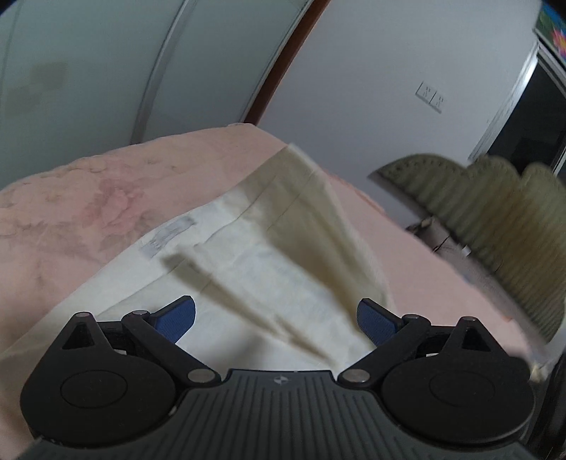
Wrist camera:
- How distant is the green padded headboard @ (495, 219) from the pink bed @ (71, 205)? Tell me briefly.
- About 189.2 cm apart.
- I'm trying to figure out if the pink bed @ (71, 205) or the green padded headboard @ (495, 219) is closer to the camera. Which? Tell me briefly.
- The pink bed sits closer.
- For this image, determine the depth of the white pants @ (269, 255). Tell me briefly.
- 27.7 cm.
